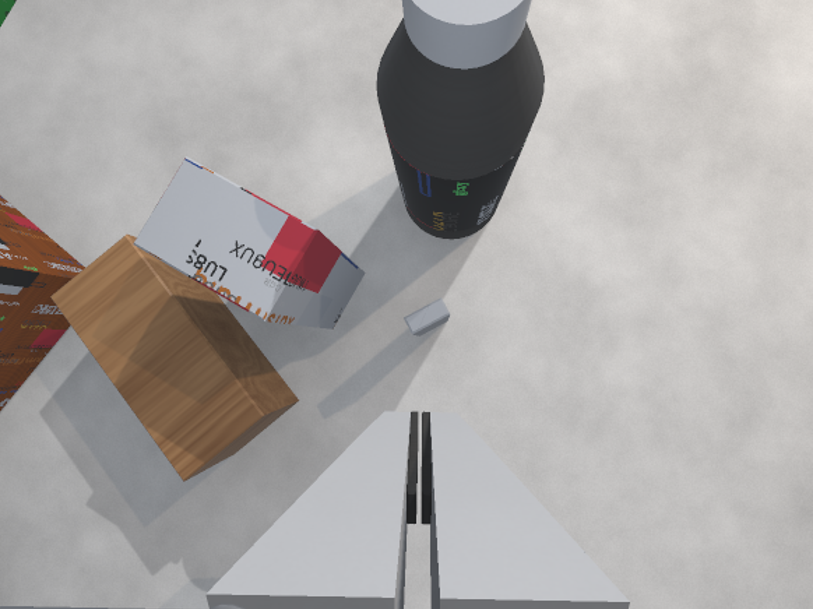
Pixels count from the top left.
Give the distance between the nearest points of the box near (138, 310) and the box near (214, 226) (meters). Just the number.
0.018
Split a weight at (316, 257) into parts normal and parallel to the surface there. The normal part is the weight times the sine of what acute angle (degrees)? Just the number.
0
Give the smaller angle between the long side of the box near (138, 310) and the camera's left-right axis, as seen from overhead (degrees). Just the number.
51
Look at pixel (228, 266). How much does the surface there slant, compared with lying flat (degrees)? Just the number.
0
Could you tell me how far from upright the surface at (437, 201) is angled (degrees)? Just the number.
0
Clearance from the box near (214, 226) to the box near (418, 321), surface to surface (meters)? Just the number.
0.036
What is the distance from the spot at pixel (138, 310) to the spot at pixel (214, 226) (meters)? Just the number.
0.073
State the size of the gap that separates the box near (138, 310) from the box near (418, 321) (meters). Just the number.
0.071
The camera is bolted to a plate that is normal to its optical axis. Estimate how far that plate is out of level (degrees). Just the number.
7
